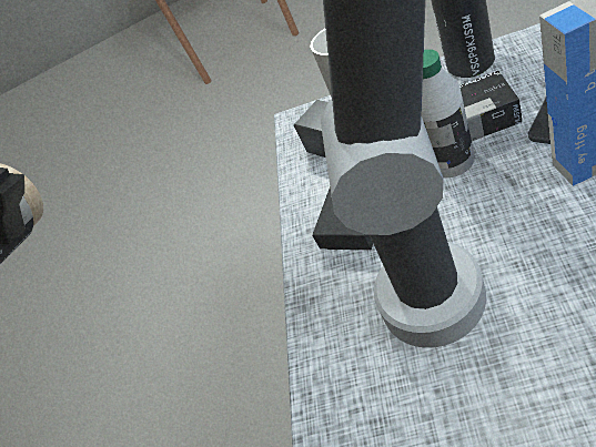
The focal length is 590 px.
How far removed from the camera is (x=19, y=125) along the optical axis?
2.58m

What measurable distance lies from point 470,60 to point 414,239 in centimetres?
37.0

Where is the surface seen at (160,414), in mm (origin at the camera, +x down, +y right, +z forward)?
(425, -303, 1360)

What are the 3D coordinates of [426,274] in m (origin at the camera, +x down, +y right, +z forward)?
(0.041, 0.105, 0.472)

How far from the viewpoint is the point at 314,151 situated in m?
0.75

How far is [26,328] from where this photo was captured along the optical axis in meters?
1.72

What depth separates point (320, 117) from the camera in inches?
28.23

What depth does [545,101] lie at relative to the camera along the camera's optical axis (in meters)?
0.65

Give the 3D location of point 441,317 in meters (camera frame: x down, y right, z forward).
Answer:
(0.080, 0.122, 0.496)

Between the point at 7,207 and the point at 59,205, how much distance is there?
5.790 ft

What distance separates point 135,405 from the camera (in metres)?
1.40

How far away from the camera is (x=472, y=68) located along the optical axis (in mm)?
722

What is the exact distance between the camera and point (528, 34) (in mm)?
752

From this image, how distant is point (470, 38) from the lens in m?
0.69

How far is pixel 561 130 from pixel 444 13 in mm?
225
